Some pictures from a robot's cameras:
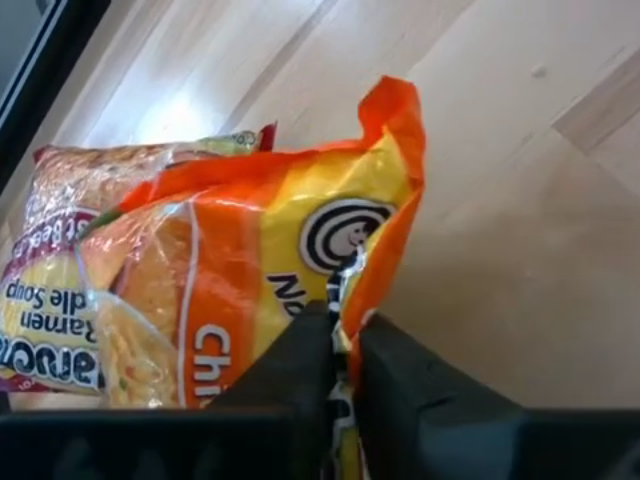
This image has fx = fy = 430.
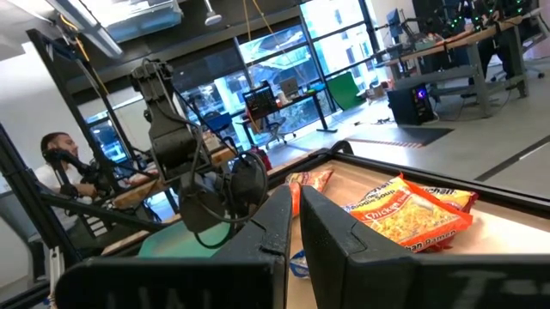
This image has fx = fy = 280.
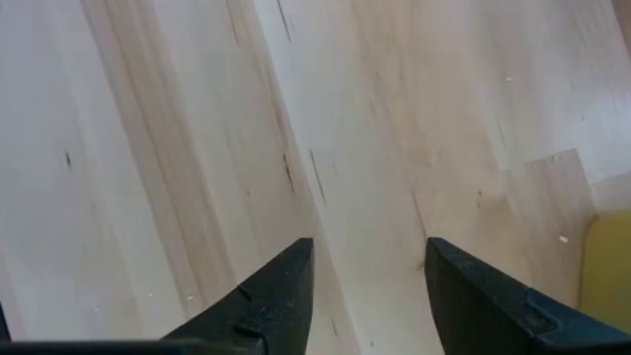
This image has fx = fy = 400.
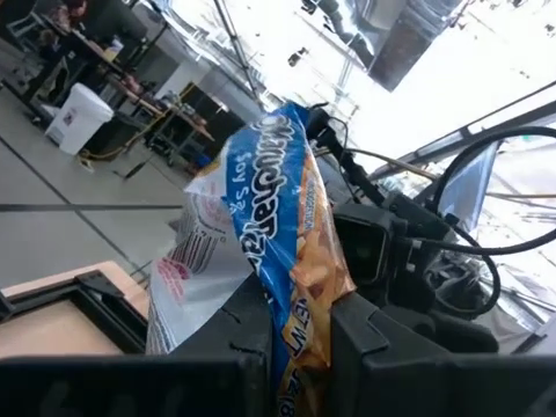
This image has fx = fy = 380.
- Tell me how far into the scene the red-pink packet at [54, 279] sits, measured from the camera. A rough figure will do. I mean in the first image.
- The camera is 153 millimetres from the red-pink packet at [54, 279].
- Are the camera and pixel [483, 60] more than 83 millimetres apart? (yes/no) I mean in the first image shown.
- yes
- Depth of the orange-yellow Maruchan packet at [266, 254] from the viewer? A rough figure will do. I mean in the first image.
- 104 millimetres or so.
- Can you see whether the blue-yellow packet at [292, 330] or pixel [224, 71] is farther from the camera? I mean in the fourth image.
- Pixel [224, 71] is further.
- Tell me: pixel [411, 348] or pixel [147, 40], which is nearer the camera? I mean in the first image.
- Pixel [411, 348] is closer.
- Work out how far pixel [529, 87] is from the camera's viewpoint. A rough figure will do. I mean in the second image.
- The camera is 2891 millimetres from pixel [529, 87].
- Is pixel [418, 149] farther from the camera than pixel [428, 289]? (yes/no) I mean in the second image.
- yes
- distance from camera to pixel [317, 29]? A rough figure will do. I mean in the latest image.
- Around 4602 millimetres.
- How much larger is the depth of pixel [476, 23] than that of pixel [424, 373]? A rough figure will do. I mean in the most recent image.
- Pixel [476, 23] sits 2882 millimetres further back.
